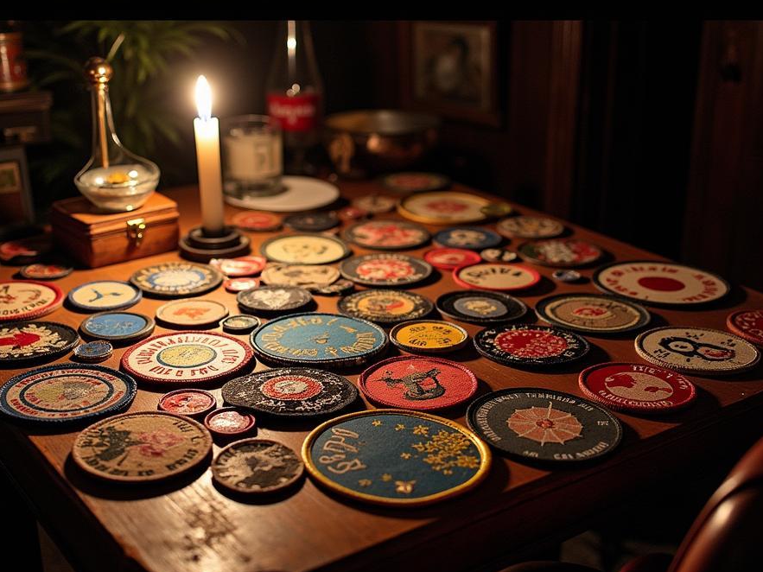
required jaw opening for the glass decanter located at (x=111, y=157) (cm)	6
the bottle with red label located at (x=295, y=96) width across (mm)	59
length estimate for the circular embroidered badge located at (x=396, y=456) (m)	0.11
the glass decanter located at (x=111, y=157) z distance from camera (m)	1.12
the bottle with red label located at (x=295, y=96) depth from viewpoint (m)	1.38
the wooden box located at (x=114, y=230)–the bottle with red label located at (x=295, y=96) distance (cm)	37
